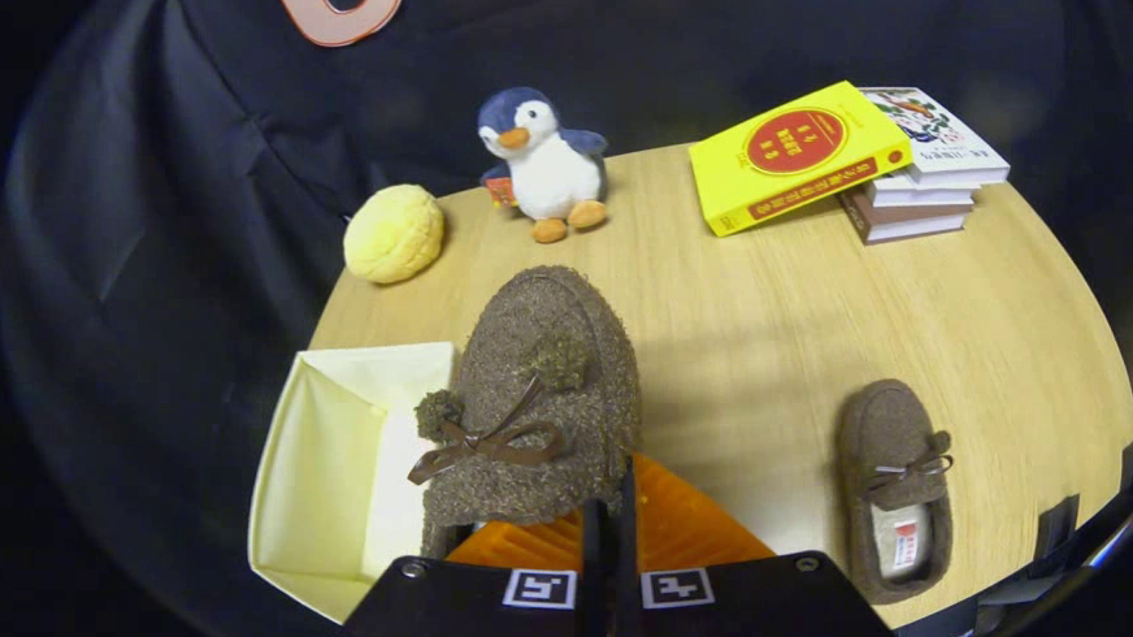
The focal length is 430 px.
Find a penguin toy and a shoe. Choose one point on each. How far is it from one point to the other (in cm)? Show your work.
Penguin toy: pixel (551, 165), depth ≈ 51.9 cm
Shoe: pixel (891, 451), depth ≈ 23.9 cm
Offset across the image ≈ 42.0 cm
Depth offset = 51.9 − 23.9 = 28.0 cm
Straight-line distance = √(offset across the image² + depth offset²) = √(42.0² + 28.0²) = 50.5 cm
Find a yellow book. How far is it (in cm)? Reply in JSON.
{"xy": [823, 142], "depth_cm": 44.1}
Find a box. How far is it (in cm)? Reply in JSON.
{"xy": [338, 499], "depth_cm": 31.1}
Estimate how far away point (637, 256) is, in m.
0.518
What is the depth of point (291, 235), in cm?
82.5
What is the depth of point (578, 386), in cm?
13.0
